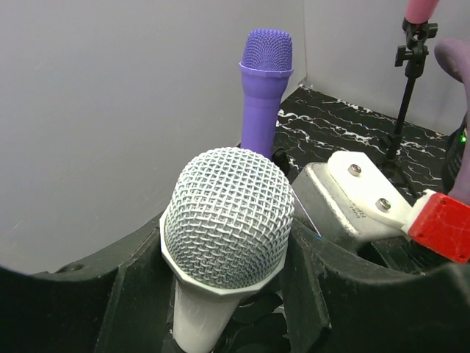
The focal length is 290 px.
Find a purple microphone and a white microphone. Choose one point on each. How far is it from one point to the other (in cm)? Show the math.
Purple microphone: at (266, 62), depth: about 24.5 cm
White microphone: at (225, 220), depth: about 9.2 cm
Offset in the image plane: about 11.8 cm
Depth offset = 24.5 - 9.2 = 15.3 cm
Distance = sqrt(offset in the image plane^2 + depth offset^2) = sqrt(11.8^2 + 15.3^2) = 19.3 cm
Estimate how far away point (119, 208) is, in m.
0.605
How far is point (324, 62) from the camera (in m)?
0.789
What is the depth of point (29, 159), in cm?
44.4
